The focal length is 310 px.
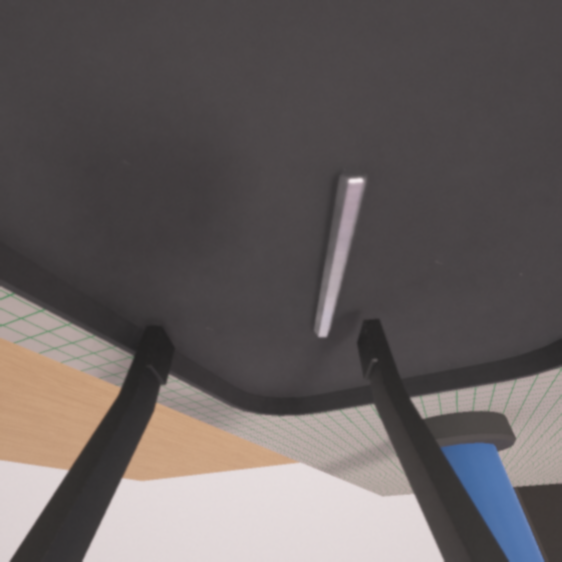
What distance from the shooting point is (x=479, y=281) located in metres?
0.113

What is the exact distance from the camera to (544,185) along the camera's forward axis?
82 mm

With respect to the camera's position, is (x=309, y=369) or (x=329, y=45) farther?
(x=309, y=369)

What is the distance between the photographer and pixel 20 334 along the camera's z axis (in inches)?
5.36

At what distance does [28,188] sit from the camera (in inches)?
3.04

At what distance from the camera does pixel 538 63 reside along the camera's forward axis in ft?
0.197

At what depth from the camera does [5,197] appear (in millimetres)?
79

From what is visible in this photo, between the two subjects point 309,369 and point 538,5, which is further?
point 309,369

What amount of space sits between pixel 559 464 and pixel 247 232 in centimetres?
66.6

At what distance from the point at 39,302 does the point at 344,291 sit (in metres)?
0.101

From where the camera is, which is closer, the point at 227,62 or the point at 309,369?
the point at 227,62

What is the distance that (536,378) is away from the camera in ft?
0.650

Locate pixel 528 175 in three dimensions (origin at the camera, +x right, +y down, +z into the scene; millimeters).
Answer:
(63, -27, 79)

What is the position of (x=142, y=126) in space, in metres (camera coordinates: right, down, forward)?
(-0.030, -0.033, 0.067)

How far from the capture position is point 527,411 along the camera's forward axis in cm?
25.5

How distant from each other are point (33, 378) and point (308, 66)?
2383mm

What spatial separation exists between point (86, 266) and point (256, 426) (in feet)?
0.687
